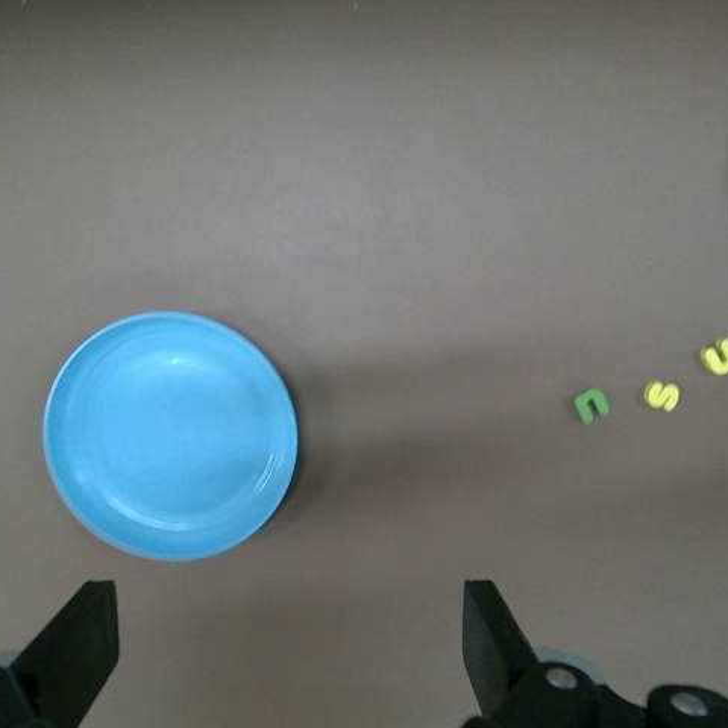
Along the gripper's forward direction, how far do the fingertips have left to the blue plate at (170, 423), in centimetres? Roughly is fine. About 31 cm, forward only.
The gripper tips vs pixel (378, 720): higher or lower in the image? The gripper tips are higher in the image.
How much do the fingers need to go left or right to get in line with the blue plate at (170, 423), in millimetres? Best guess: 118 mm left.
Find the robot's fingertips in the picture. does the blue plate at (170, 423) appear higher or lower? In the picture, the blue plate at (170, 423) appears higher than the robot's fingertips.
